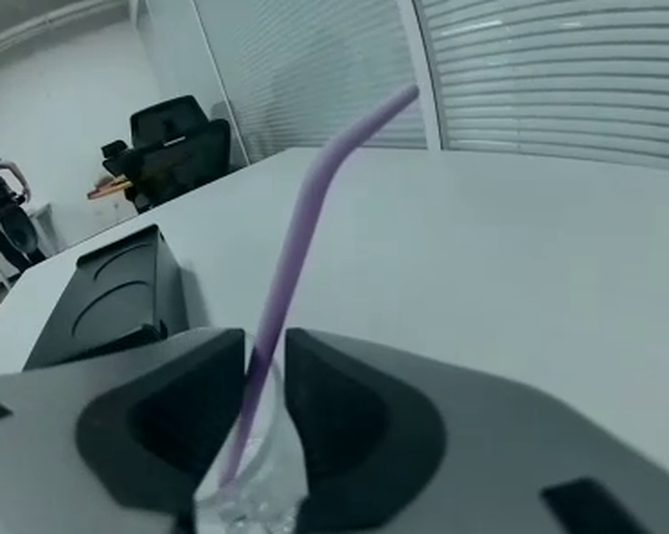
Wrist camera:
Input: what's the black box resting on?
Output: a white tabletop
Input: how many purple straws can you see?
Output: just one
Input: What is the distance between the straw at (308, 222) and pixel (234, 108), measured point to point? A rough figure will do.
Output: roughly 137 cm
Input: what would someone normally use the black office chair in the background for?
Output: it's for sitting on, usually while working at a desk.
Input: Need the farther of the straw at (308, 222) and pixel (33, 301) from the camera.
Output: pixel (33, 301)
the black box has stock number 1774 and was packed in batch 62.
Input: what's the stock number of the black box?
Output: the black box's stock number is 1774.
